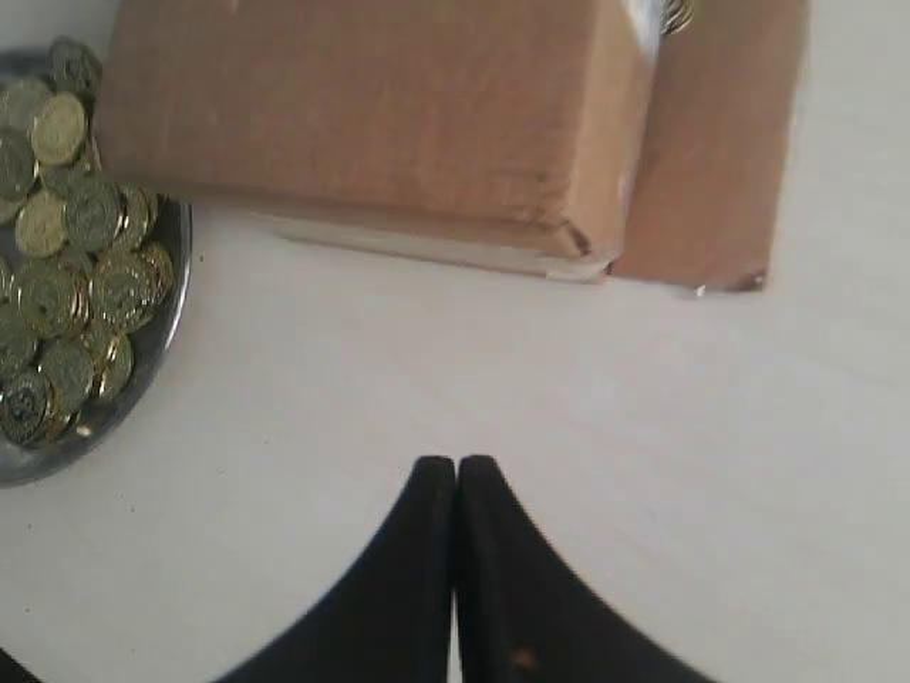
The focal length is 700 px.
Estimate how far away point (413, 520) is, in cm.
9.2
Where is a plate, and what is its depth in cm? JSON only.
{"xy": [23, 466], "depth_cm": 30.0}
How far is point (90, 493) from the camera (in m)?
0.30
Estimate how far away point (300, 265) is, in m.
0.28
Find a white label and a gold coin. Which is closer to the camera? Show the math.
White label: pixel (646, 27), depth ≈ 19.0 cm
Gold coin: pixel (39, 226), depth ≈ 32.1 cm
Depths: 19.0 < 32.1
Closer: white label
